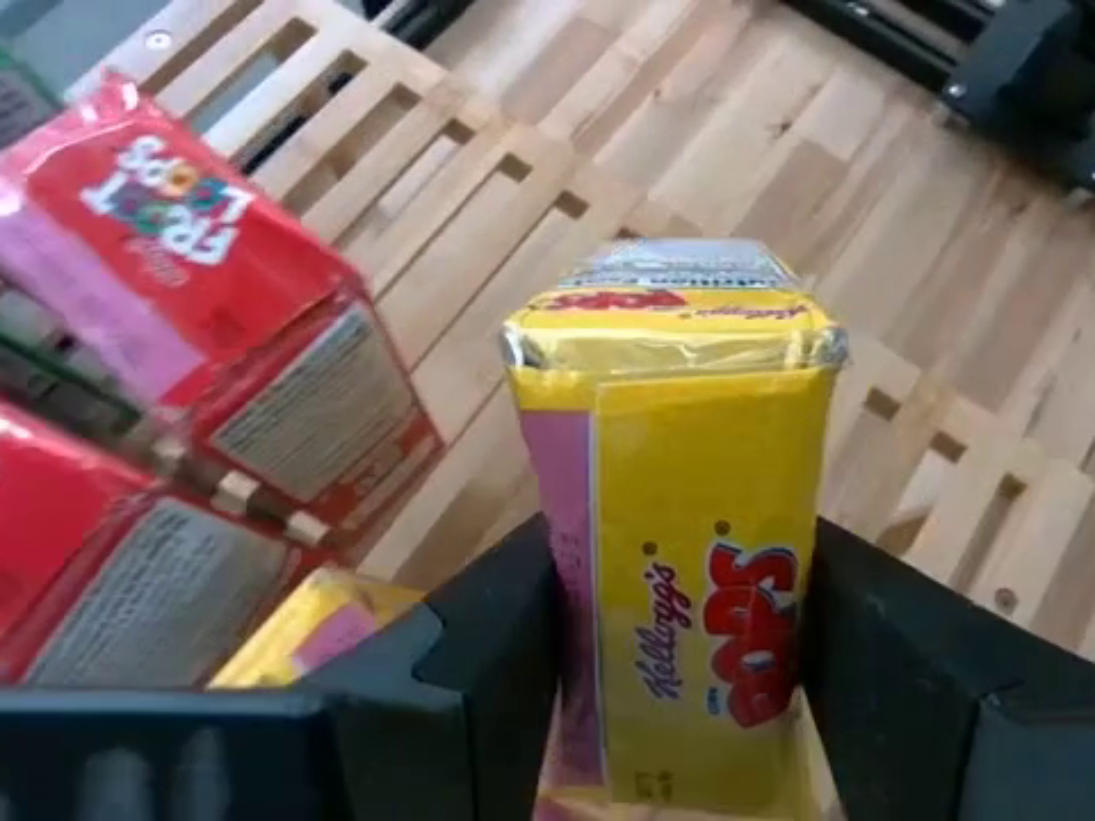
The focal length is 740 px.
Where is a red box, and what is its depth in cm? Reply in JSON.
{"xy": [217, 306], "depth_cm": 12.4}
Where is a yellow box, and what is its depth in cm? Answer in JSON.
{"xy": [680, 350], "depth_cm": 7.2}
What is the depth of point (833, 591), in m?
0.084
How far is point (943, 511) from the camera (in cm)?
24.8
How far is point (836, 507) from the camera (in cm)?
24.7
